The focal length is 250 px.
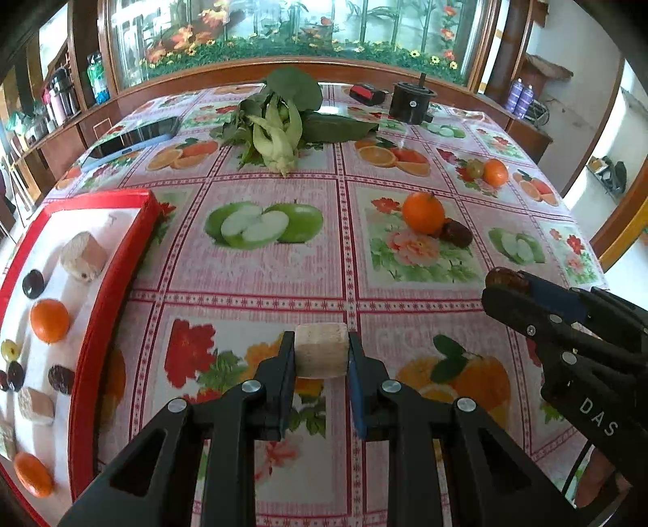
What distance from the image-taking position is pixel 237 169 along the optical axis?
0.211m

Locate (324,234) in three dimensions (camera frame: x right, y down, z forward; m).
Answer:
(0.002, -0.028, 0.172)

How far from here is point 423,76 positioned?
26.4 centimetres

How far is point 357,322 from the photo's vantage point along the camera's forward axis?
13.9cm

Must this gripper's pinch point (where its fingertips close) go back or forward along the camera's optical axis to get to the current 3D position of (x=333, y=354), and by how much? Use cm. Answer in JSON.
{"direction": "back", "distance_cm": 2.6}

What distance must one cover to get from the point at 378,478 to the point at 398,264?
13.2cm

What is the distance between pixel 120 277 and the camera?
0.118 meters

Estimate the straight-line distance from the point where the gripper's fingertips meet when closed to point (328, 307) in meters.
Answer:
0.020

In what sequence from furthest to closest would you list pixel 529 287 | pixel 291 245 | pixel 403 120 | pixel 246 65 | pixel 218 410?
pixel 246 65 > pixel 403 120 > pixel 291 245 > pixel 529 287 > pixel 218 410

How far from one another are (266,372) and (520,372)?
16.8cm

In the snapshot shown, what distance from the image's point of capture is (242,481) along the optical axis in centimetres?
4.1

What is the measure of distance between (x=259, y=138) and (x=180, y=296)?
0.151 meters

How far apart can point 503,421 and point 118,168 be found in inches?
17.91

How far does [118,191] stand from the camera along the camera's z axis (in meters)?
0.148

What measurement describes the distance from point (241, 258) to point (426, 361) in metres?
0.131

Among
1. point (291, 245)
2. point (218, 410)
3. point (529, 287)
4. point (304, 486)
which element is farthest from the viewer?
point (291, 245)

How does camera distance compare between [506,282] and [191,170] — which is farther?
[191,170]

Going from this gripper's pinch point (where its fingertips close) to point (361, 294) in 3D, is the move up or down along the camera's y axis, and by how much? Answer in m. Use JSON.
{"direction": "up", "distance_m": 0.022}

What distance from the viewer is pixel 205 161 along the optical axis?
0.724 ft

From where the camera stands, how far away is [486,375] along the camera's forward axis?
0.124m

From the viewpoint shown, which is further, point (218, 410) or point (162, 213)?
point (162, 213)

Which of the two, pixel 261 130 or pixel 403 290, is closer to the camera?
pixel 403 290

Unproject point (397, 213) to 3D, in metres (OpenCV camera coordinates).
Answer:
(0.062, -0.049, 0.192)

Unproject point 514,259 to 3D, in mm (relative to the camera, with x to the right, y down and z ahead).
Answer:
(178, -14, 180)

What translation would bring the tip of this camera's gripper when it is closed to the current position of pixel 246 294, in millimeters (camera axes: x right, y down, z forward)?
(-44, -23, 13)

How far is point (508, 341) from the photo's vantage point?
0.449 feet

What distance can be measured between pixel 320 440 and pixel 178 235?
0.165 m
